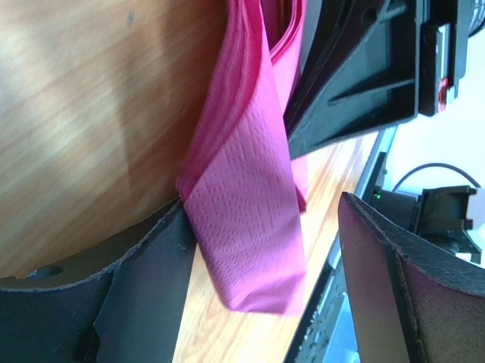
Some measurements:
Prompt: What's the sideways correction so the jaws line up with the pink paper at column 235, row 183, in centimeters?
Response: left: 1.0 centimeters

